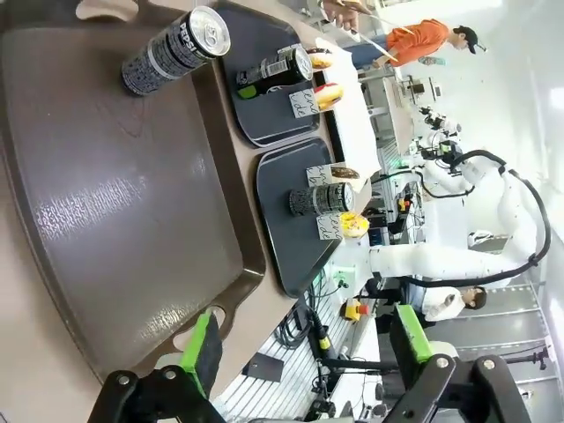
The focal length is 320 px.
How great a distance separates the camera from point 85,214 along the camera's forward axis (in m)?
0.251

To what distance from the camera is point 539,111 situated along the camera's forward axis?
2.465 m

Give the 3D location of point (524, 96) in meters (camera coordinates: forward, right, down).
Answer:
(2.506, 2.570, -1.264)

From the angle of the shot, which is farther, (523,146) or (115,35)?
(523,146)

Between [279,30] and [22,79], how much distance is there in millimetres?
559

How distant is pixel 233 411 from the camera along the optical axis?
0.597 meters

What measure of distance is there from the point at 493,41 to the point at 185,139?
3560 millimetres

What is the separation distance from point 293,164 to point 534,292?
3854 millimetres

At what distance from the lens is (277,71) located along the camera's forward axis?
0.428 metres

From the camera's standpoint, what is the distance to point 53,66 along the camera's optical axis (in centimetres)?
21.8

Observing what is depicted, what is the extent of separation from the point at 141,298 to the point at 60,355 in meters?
0.105

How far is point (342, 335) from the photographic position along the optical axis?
1.183m

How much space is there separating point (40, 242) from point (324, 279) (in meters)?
0.938

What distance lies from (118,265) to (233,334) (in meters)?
0.203

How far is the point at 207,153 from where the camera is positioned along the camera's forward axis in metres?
0.402

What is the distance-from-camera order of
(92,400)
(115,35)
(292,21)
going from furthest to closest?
(292,21)
(115,35)
(92,400)

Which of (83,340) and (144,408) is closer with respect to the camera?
(144,408)

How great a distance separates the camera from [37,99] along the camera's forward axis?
20.7cm

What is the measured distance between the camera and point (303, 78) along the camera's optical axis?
1.407 feet

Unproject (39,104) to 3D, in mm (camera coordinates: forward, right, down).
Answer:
(210, -212, -98)

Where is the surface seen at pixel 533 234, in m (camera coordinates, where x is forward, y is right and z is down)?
(0.761, 0.771, 0.058)

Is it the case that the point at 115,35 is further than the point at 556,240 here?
No

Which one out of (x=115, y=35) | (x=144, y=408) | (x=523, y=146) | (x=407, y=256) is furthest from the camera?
(x=523, y=146)
